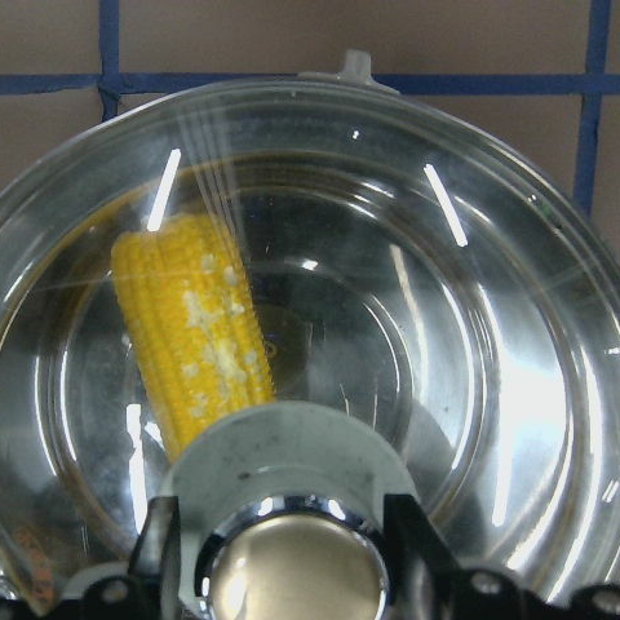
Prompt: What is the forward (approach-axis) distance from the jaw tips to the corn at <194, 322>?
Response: approx. 0.068 metres

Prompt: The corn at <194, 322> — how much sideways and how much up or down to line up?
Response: 0.027 metres to the left, then 0.046 metres up

